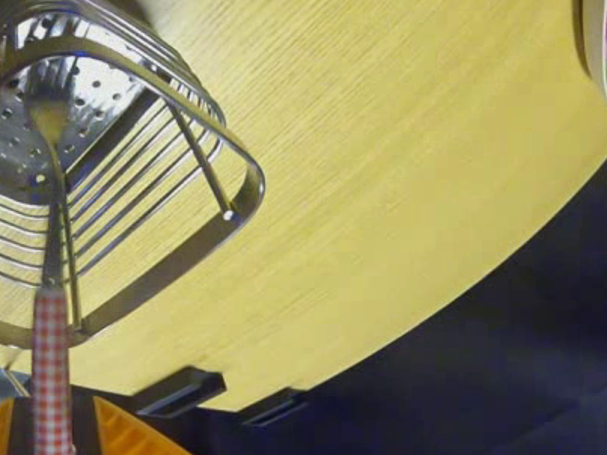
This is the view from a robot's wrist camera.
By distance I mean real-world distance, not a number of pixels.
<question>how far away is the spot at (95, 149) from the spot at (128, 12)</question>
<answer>It's about 7.0 cm.</answer>
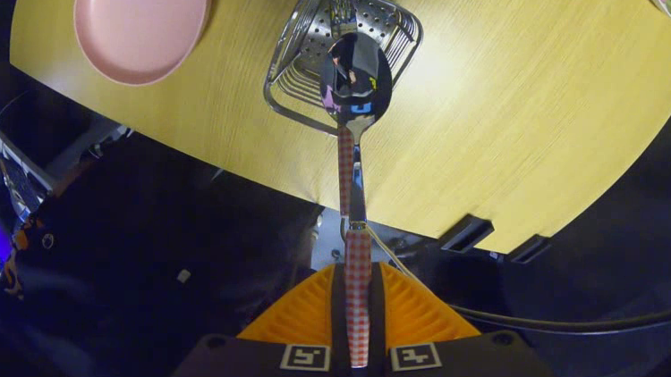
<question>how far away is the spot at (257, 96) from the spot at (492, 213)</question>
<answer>It's about 35.4 cm.</answer>
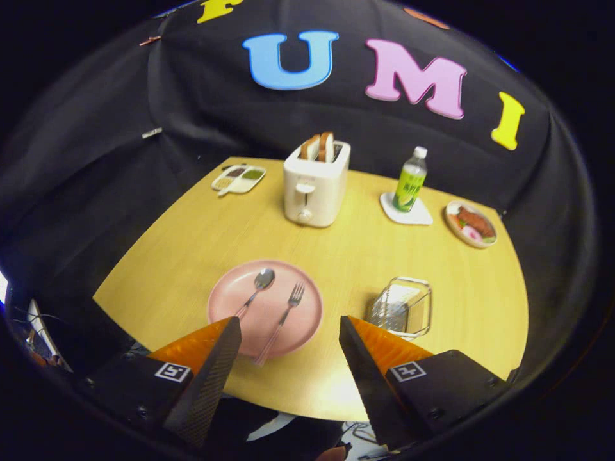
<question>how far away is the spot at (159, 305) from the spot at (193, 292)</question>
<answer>It's about 8.5 cm.</answer>
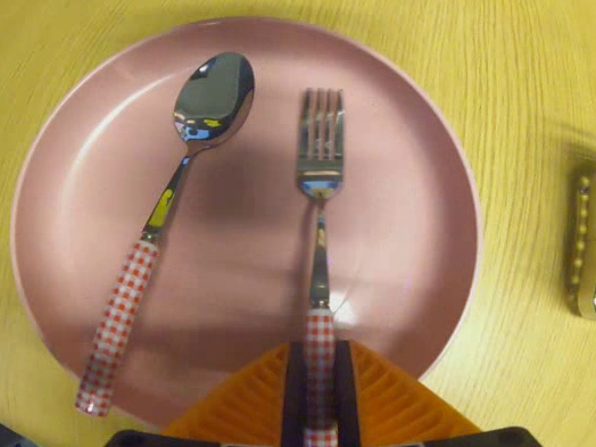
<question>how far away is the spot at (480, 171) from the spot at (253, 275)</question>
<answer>It's about 12.6 cm.</answer>
